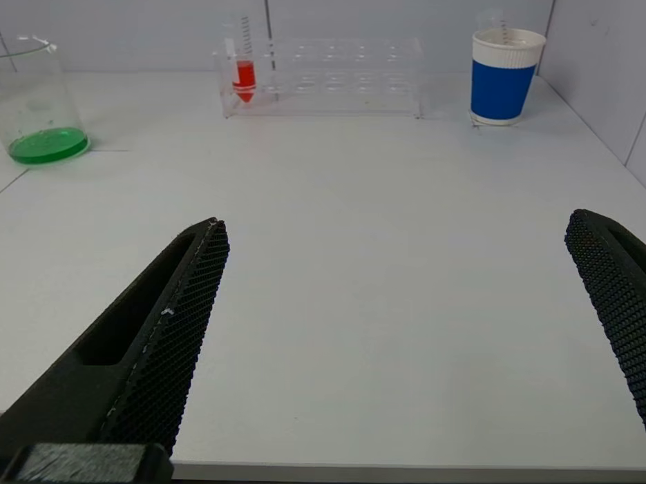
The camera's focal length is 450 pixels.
**Question:** How far back from the lens is point (70,410)?
[1] 0.14 meters [2] 0.07 meters
**Answer:** 2

**Question:** Camera-to-point (17,226) range?
[1] 0.19 meters [2] 0.39 meters [3] 0.05 meters [4] 0.10 meters
**Answer:** 2

**Question:** Point (463,386) or point (258,17): which one is farther away from the camera?
[1] point (258,17) [2] point (463,386)
**Answer:** 1

**Question:** Depth reading at point (126,107)?
[1] 0.59 meters [2] 1.02 meters
**Answer:** 1

**Question:** camera to point (396,72) distance pls
[1] 0.21 meters [2] 0.52 meters [3] 0.33 meters
**Answer:** 2

